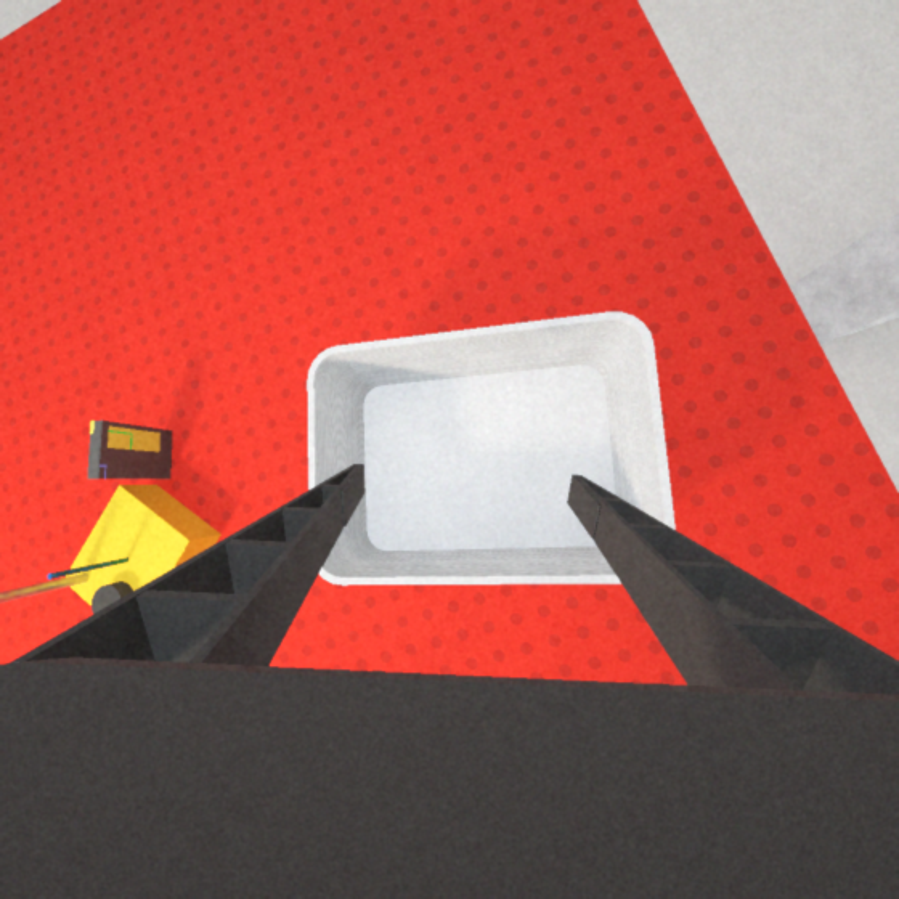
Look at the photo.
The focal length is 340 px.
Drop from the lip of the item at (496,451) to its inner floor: 0.083 m
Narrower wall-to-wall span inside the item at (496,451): 0.149 m
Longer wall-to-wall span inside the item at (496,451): 0.211 m
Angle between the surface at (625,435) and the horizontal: 90°
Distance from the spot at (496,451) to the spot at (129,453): 0.332 m
